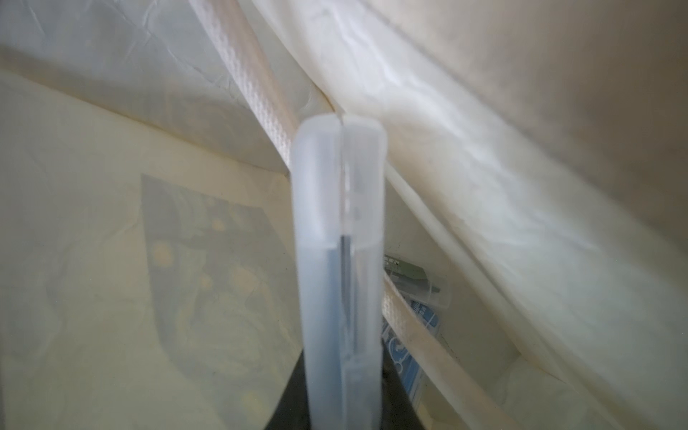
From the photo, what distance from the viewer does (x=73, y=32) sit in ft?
0.361

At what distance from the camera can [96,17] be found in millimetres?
111

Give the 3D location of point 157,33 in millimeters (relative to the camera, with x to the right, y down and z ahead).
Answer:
(-100, -90, 129)

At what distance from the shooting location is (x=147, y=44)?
5.08 inches

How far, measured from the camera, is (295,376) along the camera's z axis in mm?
74

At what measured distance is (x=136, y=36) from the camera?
12.4 cm

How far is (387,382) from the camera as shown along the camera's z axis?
6.8 cm

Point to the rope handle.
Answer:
(260, 97)

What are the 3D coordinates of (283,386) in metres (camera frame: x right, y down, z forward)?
(-0.036, 0.100, 0.149)

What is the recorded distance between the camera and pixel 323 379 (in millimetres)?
60

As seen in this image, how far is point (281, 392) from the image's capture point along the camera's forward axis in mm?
145
